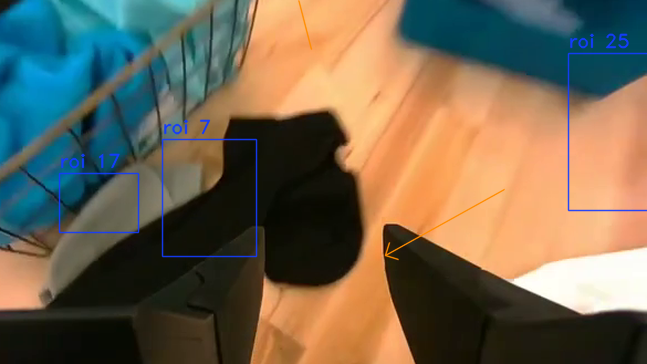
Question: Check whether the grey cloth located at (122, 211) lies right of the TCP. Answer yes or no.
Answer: no

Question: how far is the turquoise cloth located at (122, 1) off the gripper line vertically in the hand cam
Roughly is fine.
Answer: up: 84 mm

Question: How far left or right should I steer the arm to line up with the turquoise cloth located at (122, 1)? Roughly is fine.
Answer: left: 114 mm

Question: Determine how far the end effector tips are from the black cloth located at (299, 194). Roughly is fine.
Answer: around 185 mm

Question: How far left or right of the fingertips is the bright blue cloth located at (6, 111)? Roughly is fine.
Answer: left: 168 mm

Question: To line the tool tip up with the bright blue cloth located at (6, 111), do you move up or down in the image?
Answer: up

